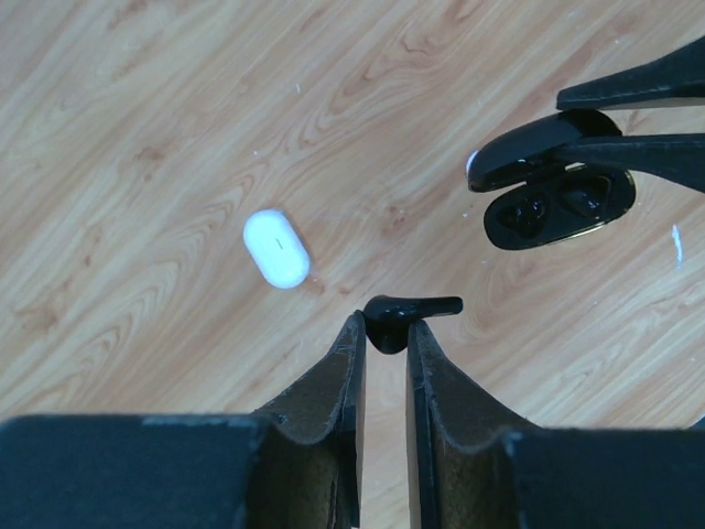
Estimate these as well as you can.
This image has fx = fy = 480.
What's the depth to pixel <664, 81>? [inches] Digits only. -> 4.5
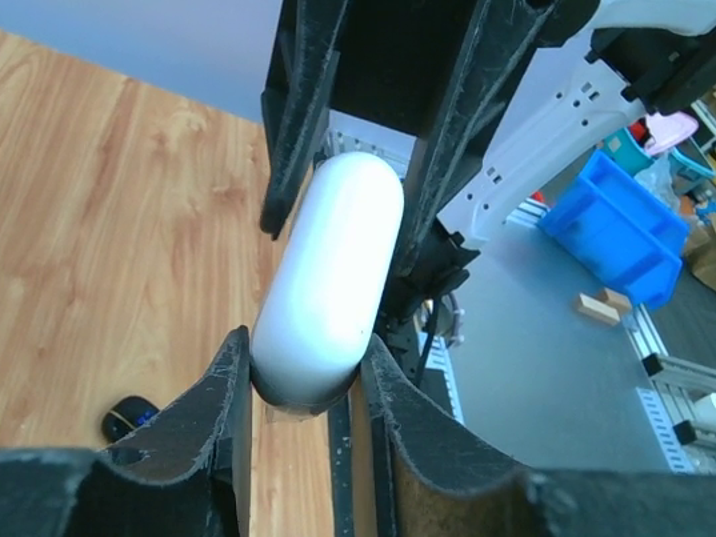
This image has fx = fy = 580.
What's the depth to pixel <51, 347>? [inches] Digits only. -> 17.8
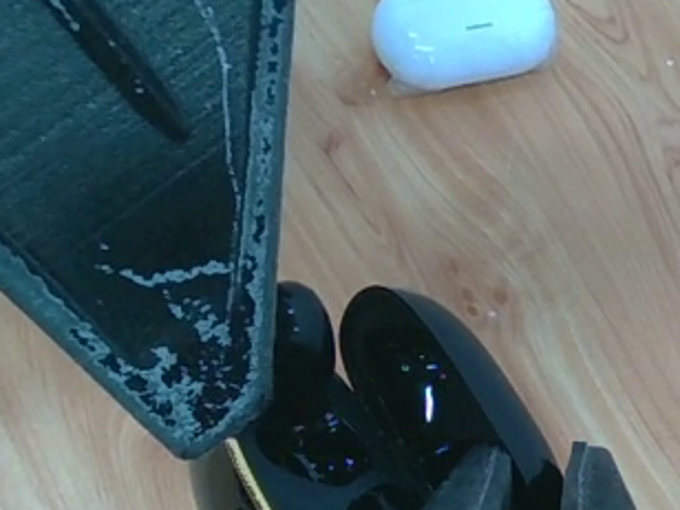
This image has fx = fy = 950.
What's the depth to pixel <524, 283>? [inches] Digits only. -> 12.7
